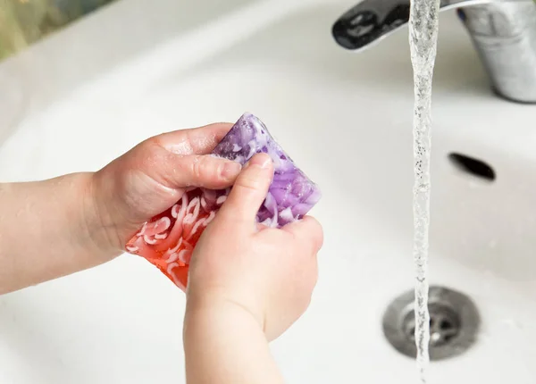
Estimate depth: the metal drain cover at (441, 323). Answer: Approximately 72.6 centimeters.
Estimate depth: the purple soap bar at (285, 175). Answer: Approximately 55.4 centimeters.
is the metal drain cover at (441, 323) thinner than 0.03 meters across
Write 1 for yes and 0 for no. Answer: 0
